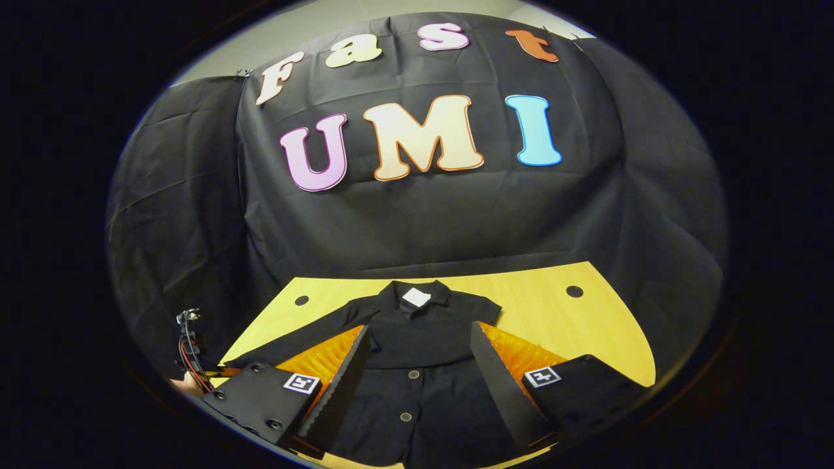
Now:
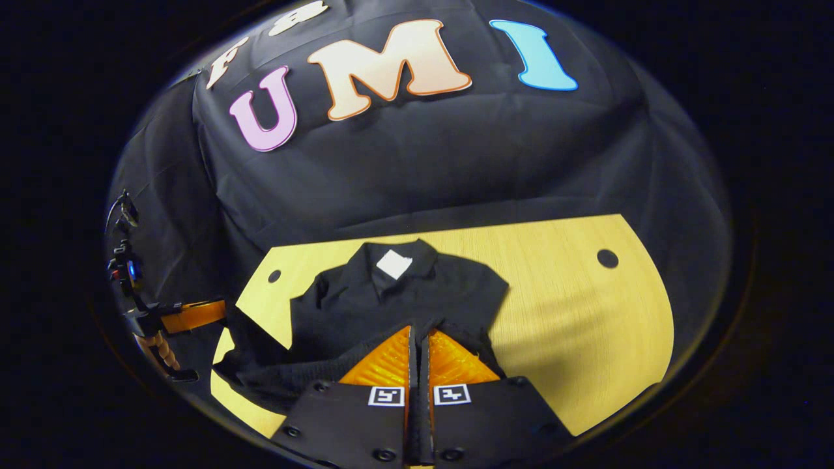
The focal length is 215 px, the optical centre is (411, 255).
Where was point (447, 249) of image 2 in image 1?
[455, 288]
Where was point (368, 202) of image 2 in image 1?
[390, 250]
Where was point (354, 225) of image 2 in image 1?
[376, 268]
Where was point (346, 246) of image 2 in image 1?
[374, 283]
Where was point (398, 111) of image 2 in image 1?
[427, 181]
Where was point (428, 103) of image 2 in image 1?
[450, 177]
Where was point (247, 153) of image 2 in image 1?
[289, 187]
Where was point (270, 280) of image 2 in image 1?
[297, 303]
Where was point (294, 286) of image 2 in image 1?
[324, 309]
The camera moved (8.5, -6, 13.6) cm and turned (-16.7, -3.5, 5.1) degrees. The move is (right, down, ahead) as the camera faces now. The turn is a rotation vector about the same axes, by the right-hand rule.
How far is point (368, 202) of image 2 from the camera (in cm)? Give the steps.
In image 1: (390, 250)
Lens distortion: too large to triangulate
Estimated depth ≈ 59.0 cm
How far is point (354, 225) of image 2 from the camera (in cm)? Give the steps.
In image 1: (376, 268)
Lens distortion: small
With the camera's turn undone = (376, 268) rotated by (16.7, 3.5, -5.1) degrees = (387, 207)
Disparity in x = 387 - 354 = 33 px
Pixels from centre = 387 - 411 = -24 px
Depth = (focal length × move right - pixels from centre × move ahead) / disparity = (215 × 8.5 - (-24) × 13.6) / 33 = (1827.5 - (-326.4)) / 33 = 2153.9 / 33 = 65.3 cm
